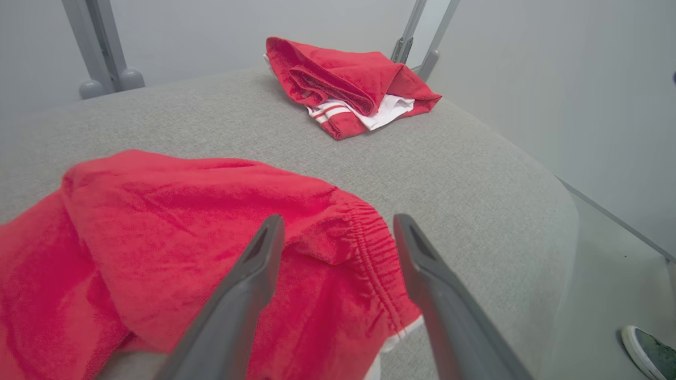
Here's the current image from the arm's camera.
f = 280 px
- Estimate depth: the point at <225, 25>.
(A) 0.628 metres
(B) 1.054 metres
- A
- Estimate depth: the point at <515, 14>.
(A) 0.879 metres
(B) 1.710 metres
(C) 6.466 metres
(D) 3.325 metres
- A
- Estimate depth: the point at <625, 37>.
(A) 0.464 metres
(B) 1.906 metres
(C) 1.190 metres
(D) 0.743 metres
- D
- Estimate depth: the point at <284, 303>.
(A) 0.125 metres
(B) 0.037 metres
(C) 0.068 metres
- A
- Estimate depth: the point at <336, 197>.
(A) 0.490 metres
(B) 0.327 metres
(C) 0.145 metres
(D) 0.218 metres
- C
- Estimate depth: the point at <379, 61>.
(A) 0.250 metres
(B) 0.430 metres
(C) 0.084 metres
(D) 0.145 metres
- B
- Along the viewing direction, how far away is the point at <533, 165>?
(A) 0.278 metres
(B) 0.402 metres
- B
- Distance between the point at <515, 14> and the point at <225, 25> please
(A) 0.875 metres
(B) 0.264 metres
(C) 0.145 metres
(D) 0.481 metres
- A
